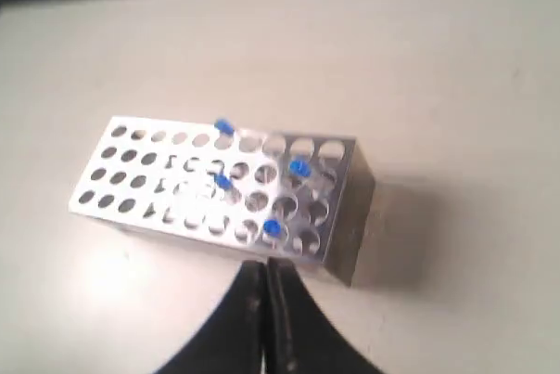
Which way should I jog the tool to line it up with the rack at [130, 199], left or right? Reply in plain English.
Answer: Should be left.
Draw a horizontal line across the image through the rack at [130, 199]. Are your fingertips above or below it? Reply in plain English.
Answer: In the image, the fingertips are below the rack at [130, 199].
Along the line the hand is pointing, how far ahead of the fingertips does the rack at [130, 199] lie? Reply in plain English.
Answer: 0.304 m forward.
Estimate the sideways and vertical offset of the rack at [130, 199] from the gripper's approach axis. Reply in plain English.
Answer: You'd move 0.130 m left and 0.109 m down.
